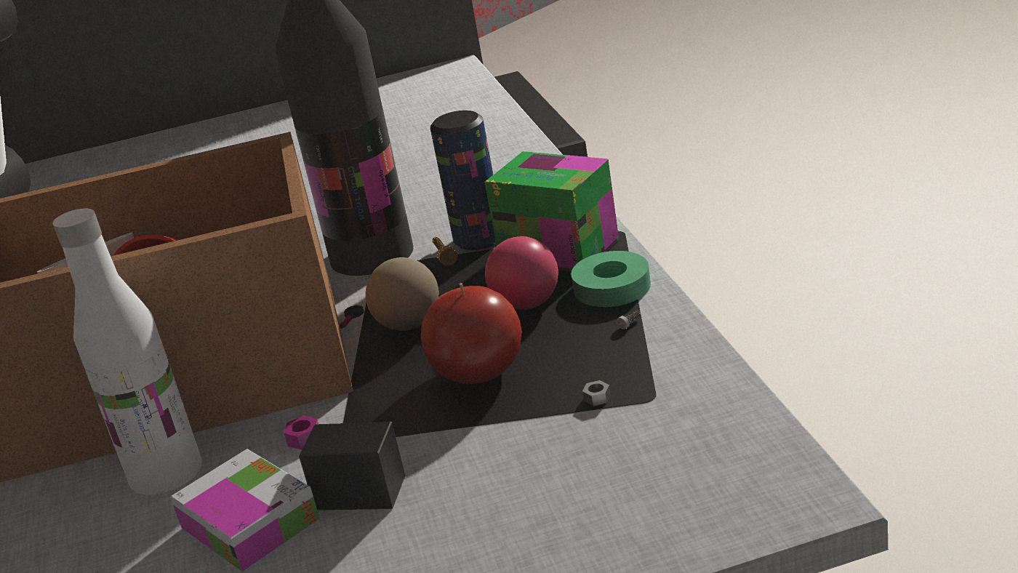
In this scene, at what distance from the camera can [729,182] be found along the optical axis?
10.555 ft

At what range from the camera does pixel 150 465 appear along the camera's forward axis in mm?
989

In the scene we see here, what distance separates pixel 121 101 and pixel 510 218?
76.7 cm

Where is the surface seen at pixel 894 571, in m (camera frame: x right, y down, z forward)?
(0.588, 0.436, 1.933)

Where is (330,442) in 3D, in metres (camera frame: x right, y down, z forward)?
(-0.132, 0.115, 0.933)

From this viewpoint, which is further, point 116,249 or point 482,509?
point 116,249

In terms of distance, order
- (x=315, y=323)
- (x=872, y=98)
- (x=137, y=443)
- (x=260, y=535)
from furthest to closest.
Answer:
(x=872, y=98), (x=315, y=323), (x=137, y=443), (x=260, y=535)

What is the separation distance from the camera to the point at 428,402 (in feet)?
3.46

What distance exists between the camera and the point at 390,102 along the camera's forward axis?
1.72m

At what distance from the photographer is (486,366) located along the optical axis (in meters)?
1.03

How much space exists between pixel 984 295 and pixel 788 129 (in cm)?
100.7

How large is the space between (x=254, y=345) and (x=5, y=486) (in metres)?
0.24

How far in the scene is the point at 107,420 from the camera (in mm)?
978

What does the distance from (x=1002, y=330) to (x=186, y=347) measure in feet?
6.12

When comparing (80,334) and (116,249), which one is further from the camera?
(116,249)

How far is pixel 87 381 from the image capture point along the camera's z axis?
3.375 feet

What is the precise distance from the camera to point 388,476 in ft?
3.05
